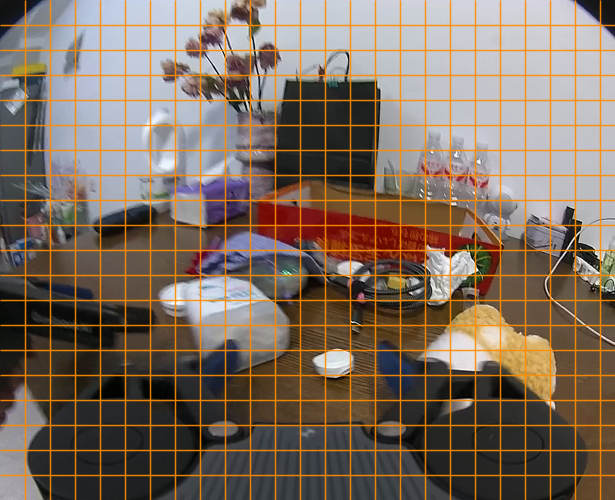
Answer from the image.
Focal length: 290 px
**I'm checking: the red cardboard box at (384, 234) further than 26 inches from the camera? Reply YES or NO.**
NO

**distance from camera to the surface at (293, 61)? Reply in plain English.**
Approximately 26.7 inches.

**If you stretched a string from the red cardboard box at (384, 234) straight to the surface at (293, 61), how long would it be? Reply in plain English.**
I get 27.6 inches.

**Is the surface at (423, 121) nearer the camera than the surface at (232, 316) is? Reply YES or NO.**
NO

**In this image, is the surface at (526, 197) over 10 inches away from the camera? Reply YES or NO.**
YES

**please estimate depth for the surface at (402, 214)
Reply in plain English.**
About 21.0 inches.

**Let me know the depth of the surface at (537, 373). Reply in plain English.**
Approximately 5.6 inches.

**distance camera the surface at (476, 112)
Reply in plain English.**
21.9 inches, roughly.

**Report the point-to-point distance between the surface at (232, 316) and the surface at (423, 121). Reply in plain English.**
Close to 28.1 inches.

